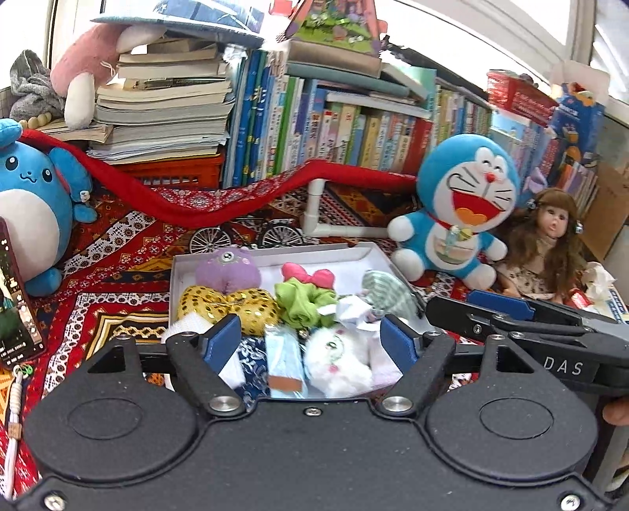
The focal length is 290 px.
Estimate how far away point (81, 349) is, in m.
0.237
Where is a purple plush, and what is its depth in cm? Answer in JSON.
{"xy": [228, 269], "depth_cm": 34.8}
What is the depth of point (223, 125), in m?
0.364
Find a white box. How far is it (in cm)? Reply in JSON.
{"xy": [354, 252], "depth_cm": 45.7}
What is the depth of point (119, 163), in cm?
32.6
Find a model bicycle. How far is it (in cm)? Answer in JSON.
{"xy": [244, 236], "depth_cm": 44.2}
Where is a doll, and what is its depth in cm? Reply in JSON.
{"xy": [546, 244], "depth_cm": 44.2}
